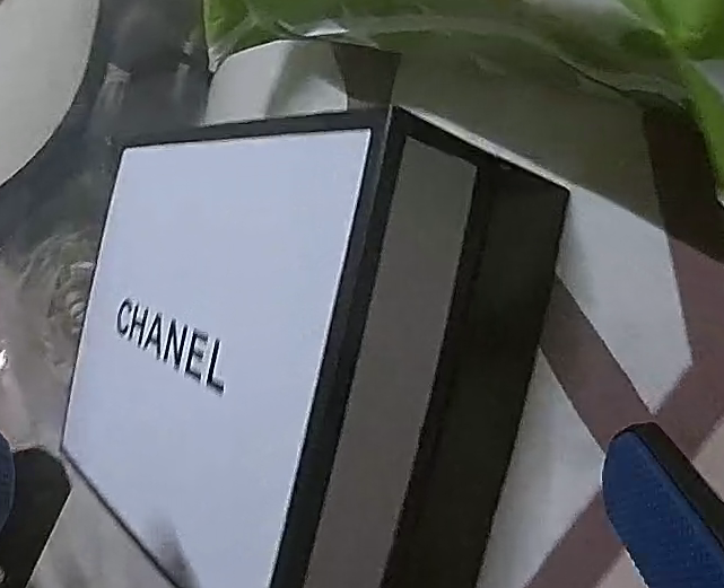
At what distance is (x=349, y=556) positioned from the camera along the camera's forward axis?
4.20 inches

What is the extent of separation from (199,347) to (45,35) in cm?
18.8

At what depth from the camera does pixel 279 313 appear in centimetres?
10.9

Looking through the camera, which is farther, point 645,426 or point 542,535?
point 542,535

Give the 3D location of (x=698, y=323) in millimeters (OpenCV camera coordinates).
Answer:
(55, 6, 105)

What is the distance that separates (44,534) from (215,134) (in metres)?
0.104

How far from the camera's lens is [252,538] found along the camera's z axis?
10.6cm

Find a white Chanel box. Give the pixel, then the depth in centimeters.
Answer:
[240, 367], 11.6 centimeters

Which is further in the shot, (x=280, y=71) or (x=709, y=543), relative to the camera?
(x=280, y=71)

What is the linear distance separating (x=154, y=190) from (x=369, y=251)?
0.251ft

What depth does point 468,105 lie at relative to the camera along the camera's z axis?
0.498 feet

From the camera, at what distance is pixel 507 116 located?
0.142 m

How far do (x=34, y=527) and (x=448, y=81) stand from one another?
0.145m

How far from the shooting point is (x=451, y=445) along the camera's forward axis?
0.117 metres

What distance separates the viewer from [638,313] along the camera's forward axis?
0.115m

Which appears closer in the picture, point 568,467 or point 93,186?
point 568,467

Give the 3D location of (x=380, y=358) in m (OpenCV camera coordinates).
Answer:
(0.003, 0.009, 0.103)

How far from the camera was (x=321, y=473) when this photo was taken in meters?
0.100
